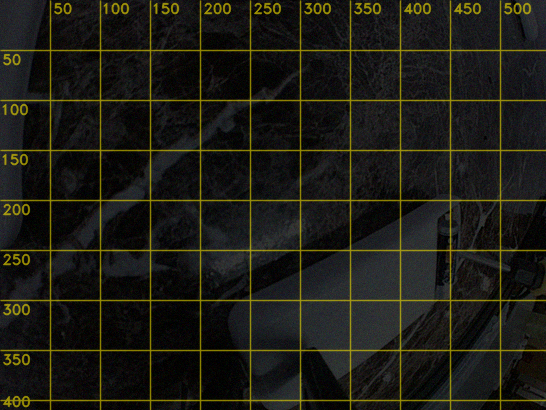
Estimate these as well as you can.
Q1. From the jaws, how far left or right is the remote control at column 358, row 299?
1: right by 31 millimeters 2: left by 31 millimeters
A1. 1

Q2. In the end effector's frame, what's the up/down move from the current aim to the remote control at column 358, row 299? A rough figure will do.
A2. up by 15 millimeters

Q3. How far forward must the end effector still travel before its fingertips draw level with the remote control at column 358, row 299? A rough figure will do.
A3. 15 millimeters

